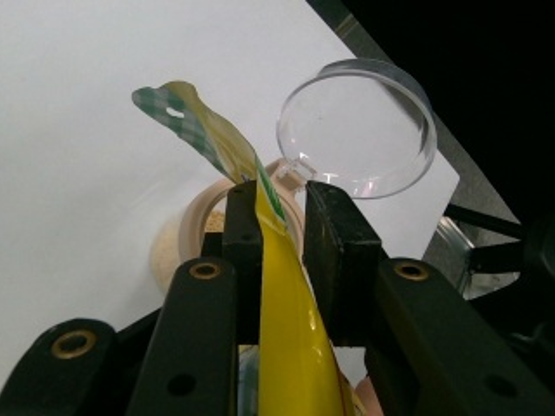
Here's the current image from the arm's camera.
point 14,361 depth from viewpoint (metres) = 0.215
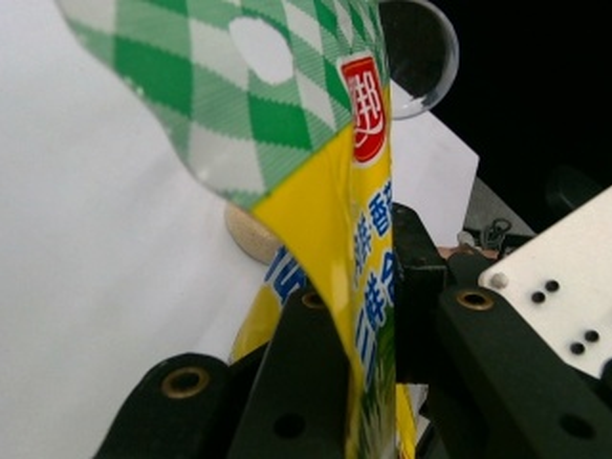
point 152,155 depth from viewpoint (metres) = 0.318
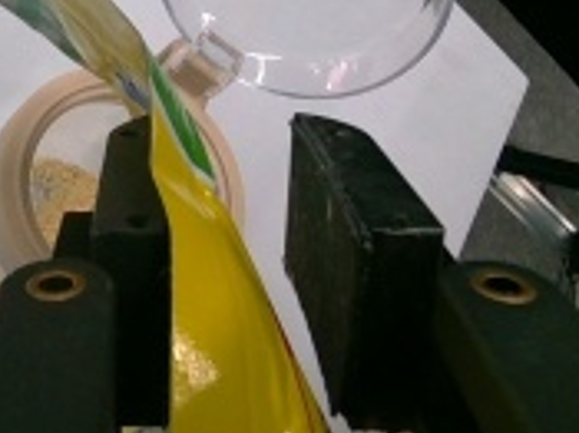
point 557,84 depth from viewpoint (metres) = 1.669
